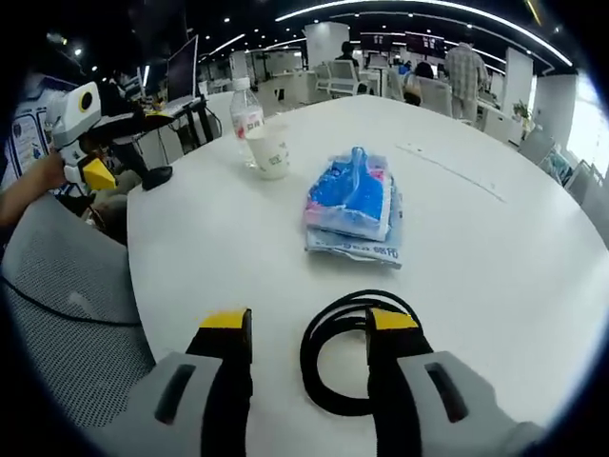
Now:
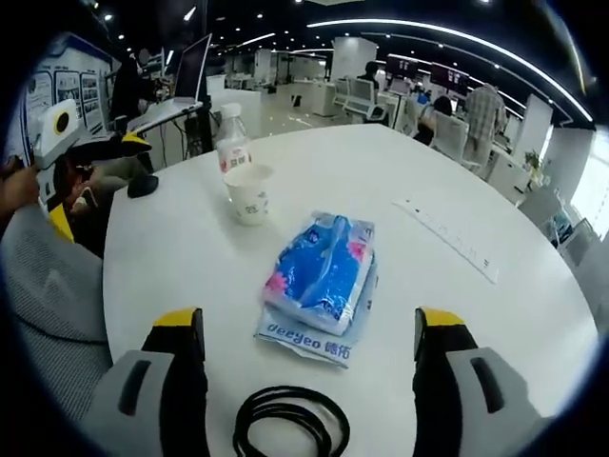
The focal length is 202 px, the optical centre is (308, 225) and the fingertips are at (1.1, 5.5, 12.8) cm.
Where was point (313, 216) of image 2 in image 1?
[330, 160]
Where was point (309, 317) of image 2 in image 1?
[352, 227]
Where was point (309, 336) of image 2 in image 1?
[356, 244]
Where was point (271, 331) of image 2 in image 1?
[321, 245]
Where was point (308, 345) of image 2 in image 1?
[358, 249]
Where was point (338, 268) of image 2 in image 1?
[365, 188]
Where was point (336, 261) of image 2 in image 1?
[362, 182]
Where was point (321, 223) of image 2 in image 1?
[340, 159]
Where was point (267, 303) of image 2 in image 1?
[309, 226]
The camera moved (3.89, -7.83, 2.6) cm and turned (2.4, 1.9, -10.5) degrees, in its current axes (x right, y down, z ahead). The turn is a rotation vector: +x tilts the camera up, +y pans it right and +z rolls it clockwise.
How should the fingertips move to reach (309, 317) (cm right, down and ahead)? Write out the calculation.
In image 1: (352, 227)
Lens distortion: too large to triangulate
Depth ~ 19.3 cm
Right of the camera ~ 0.1 cm
Down from the camera ~ 9.5 cm
From the fingertips = (right, down, depth) - fingertips = (0.1, 9.5, 19.3) - (1.1, 5.5, 12.8) = (-1.0, 4.0, 6.5) cm
Between the fingers? no
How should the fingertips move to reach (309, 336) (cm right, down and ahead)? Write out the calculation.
In image 1: (356, 244)
Lens distortion: too large to triangulate
Depth ~ 19.0 cm
Right of the camera ~ 0.1 cm
Down from the camera ~ 11.8 cm
From the fingertips = (right, down, depth) - fingertips = (0.1, 11.8, 19.0) - (1.1, 5.5, 12.8) = (-1.0, 6.3, 6.2) cm
Between the fingers? no
